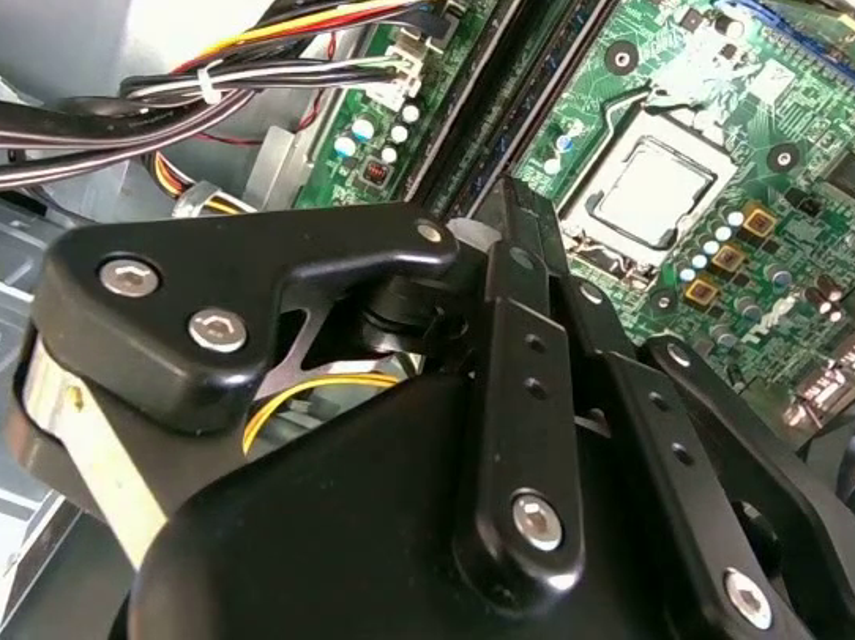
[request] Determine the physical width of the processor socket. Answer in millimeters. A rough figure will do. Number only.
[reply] 47
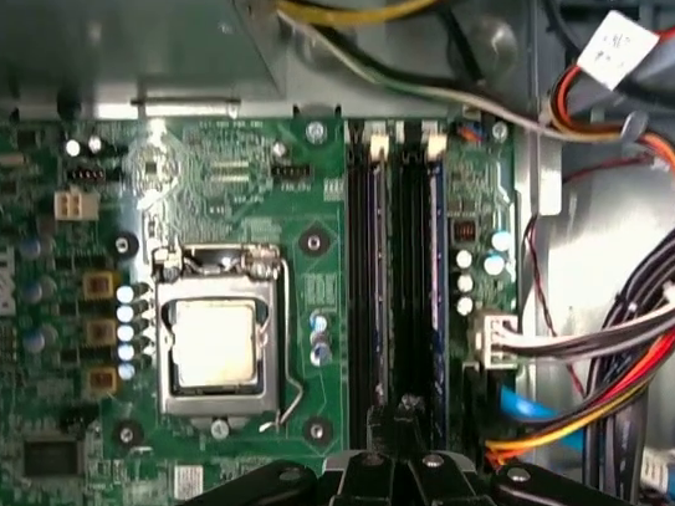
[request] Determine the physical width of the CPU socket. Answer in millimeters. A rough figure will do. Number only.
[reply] 46
